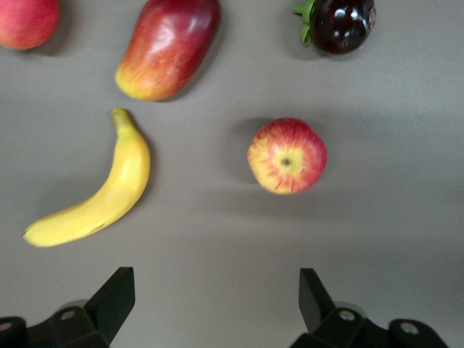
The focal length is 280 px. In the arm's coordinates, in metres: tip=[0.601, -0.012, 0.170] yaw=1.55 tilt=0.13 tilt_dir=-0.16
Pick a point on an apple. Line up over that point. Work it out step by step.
Apple: at (287, 154)
Spot straight below the gripper: (228, 198)
Offset right in the picture ≈ 0.058 m
Offset up in the picture ≈ 0.060 m
Picture right, in the arm's axes = (cos(yaw), sin(yaw)) = (cos(1.55), sin(1.55)) = (0.021, 1.000)
Picture up, in the arm's axes = (-sin(yaw), cos(yaw)) = (-1.000, 0.021)
Move = offset right × picture right + offset up × picture up = 0.058 × (0.021, 1.000) + 0.060 × (-1.000, 0.021) = (-0.059, 0.059) m
New position = tip + move = (0.601, -0.012) + (-0.059, 0.059) = (0.542, 0.047) m
Distance to move = √((-0.059)² + 0.059²) = 0.083 m
Lined up before the move (within 0.02 m)? 0.083 ≥ 0.02, so no
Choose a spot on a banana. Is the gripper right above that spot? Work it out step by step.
Banana: at (90, 215)
Spot straight below the gripper: (228, 198)
Offset right in the picture ≈ -0.148 m
Offset up in the picture ≈ -0.007 m
Picture right, in the arm's axes = (cos(yaw), sin(yaw)) = (cos(1.55), sin(1.55)) = (0.021, 1.000)
Picture up, in the arm's axes = (-sin(yaw), cos(yaw)) = (-1.000, 0.021)
Move = offset right × picture right + offset up × picture up = -0.148 × (0.021, 1.000) + (-0.007) × (-1.000, 0.021) = (0.004, -0.148) m
New position = tip + move = (0.601, -0.012) + (0.004, -0.148) = (0.605, -0.160) m
Distance to move = √(0.004² + (-0.148)²) = 0.148 m
Lined up (within 0.02 m)? 0.148 ≥ 0.02, so no
